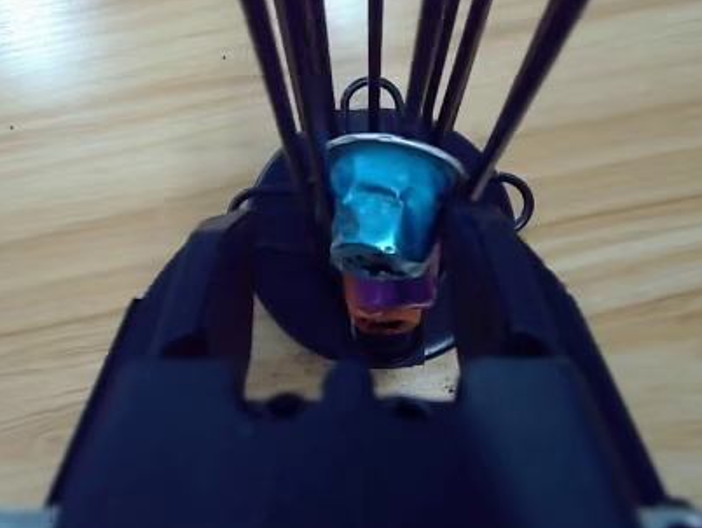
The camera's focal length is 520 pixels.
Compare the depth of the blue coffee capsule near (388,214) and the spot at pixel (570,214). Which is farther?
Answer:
The spot at pixel (570,214).
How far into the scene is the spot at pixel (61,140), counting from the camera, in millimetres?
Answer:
229 millimetres.
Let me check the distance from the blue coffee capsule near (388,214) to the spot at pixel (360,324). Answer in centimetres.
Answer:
8.0 centimetres.
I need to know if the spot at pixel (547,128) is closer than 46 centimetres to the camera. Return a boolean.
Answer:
True
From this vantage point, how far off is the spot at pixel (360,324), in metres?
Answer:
0.174 metres.
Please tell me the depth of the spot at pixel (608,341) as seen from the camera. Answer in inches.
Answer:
8.0 inches.
